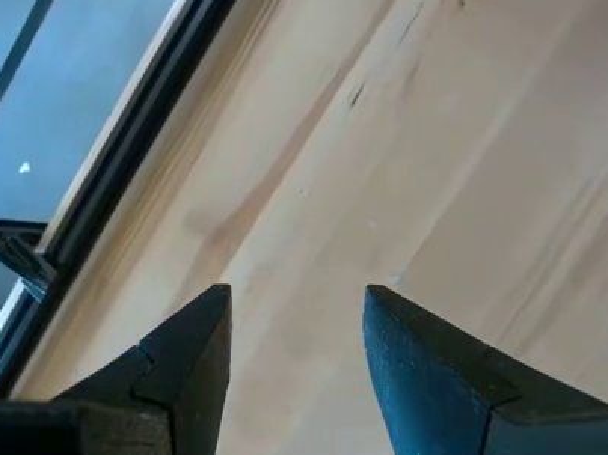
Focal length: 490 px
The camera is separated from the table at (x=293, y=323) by 287 millimeters.
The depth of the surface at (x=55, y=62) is 1530 millimeters.
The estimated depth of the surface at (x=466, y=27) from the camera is 272 millimeters.
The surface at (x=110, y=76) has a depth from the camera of 1446 millimeters.
